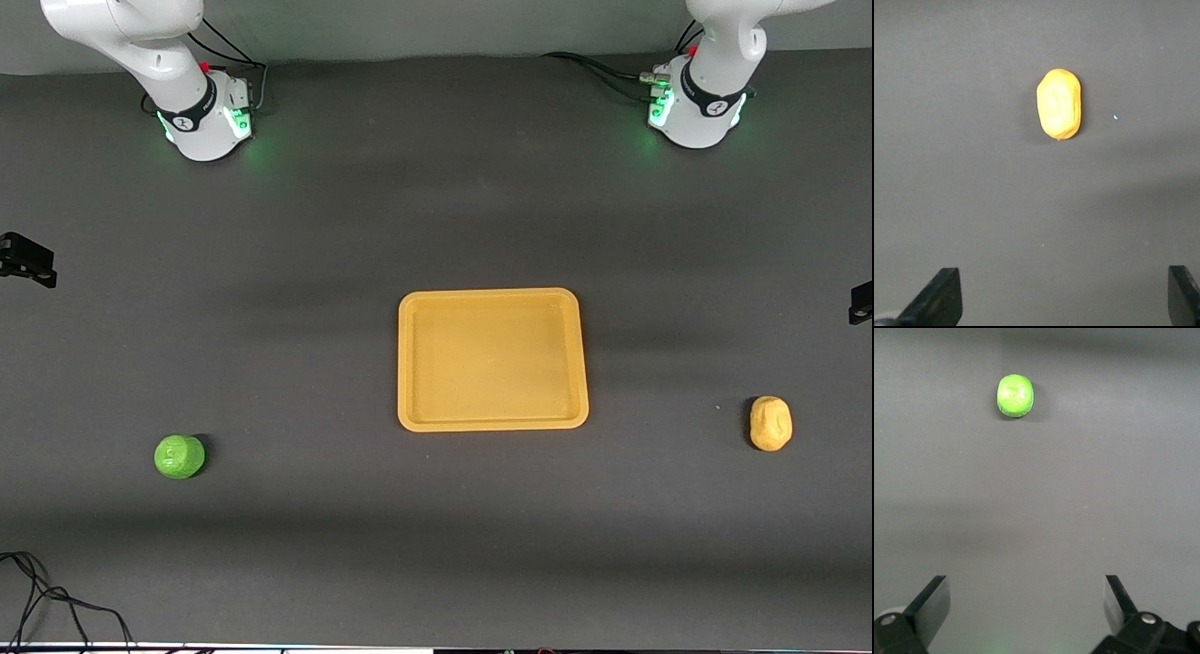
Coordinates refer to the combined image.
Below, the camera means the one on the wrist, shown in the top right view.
Input: Give the along-axis distance from the fingertip plane to the potato seen at (x=1061, y=104).
Output: 11.8 inches.
Input: Identify whether the potato seen at (x=1061, y=104) is left or right of the gripper in the image.
Output: Left.
